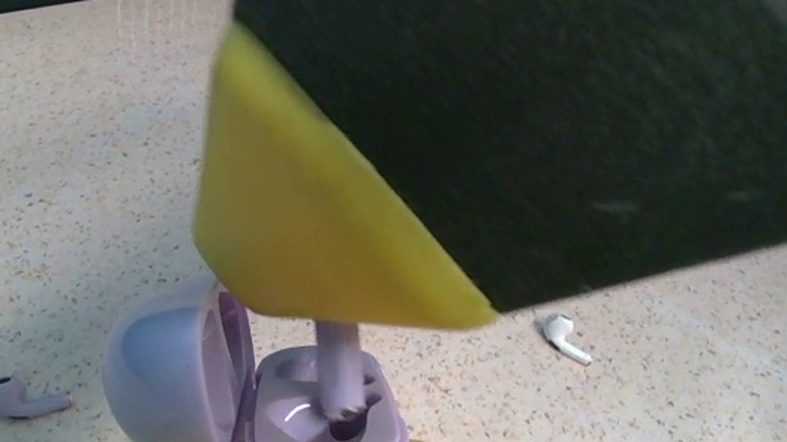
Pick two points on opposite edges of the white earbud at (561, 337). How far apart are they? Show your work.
Physical size ≈ 2.7 cm
Edges: (550, 315), (574, 360)
Size in pixels = sqrt((574 - 550)^2 + (360 - 315)^2) = 51 px
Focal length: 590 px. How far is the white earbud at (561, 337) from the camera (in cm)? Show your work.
Depth = focal length * physical size / size in pixels = 590 * 2.7 / 51 = 31.2 cm
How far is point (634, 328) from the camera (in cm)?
35.1
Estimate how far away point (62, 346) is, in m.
0.268
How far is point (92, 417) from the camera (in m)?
0.244
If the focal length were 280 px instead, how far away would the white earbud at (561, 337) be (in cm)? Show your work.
Depth = focal length * physical size / size in pixels = 280 * 2.7 / 51 = 14.8 cm
